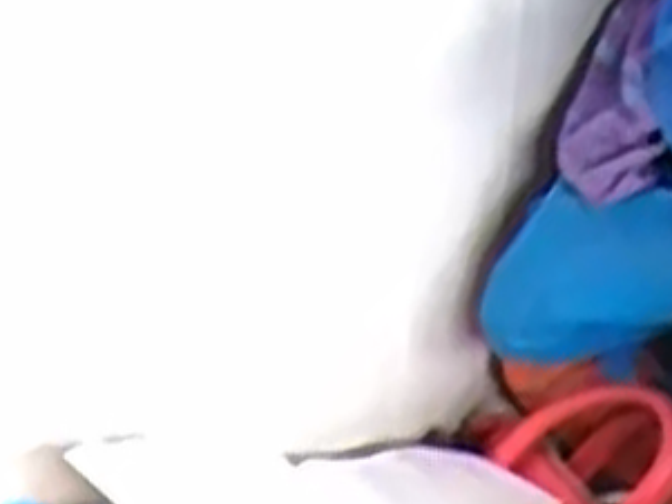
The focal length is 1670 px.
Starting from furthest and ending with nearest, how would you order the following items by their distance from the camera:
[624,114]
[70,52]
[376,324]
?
[376,324]
[624,114]
[70,52]

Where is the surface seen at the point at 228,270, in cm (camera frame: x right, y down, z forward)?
(-6.2, 1.1, 97.1)

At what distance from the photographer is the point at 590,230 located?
0.94 m

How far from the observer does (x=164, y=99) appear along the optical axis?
87.9 centimetres

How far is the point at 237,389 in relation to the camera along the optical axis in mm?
1016

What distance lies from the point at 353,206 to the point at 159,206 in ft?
0.43

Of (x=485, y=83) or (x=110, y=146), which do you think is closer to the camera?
(x=110, y=146)

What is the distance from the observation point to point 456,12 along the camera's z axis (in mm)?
957

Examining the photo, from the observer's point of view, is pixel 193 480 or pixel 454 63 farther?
pixel 454 63

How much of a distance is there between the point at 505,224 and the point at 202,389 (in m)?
0.21

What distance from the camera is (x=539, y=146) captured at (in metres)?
1.02

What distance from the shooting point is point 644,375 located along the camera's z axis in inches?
38.78

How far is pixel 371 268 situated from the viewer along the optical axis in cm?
102.8

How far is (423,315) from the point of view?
1048 millimetres

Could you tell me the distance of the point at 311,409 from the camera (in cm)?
103.8

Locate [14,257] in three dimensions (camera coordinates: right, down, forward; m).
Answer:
(-0.168, 0.002, 0.866)

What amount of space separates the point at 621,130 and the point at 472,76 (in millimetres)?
99

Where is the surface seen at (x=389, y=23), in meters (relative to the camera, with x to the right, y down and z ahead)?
(0.028, -0.125, 0.934)

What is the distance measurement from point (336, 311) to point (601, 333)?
159 millimetres

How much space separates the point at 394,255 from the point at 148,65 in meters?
0.24

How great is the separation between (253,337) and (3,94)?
10.44 inches

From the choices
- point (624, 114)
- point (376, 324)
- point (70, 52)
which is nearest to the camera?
point (70, 52)

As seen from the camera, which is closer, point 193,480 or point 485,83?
point 193,480
